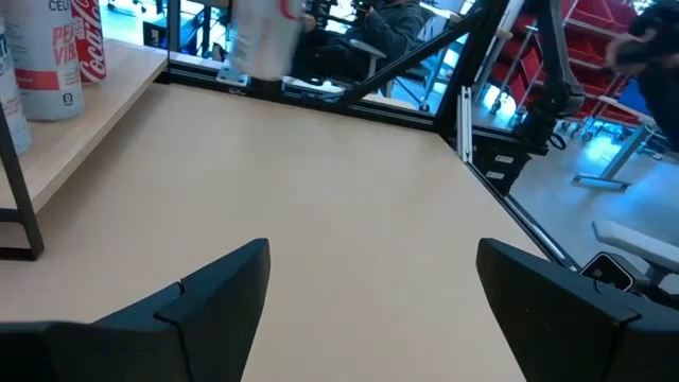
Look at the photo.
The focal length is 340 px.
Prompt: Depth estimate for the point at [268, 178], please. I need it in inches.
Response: 17.0 inches

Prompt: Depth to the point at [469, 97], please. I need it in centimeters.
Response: 64.9 centimeters

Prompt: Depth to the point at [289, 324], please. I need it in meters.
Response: 0.267 meters

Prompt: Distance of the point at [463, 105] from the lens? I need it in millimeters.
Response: 645 millimeters

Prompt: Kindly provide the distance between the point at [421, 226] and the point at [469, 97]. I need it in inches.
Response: 13.4 inches

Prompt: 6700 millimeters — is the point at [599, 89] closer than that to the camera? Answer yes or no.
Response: yes

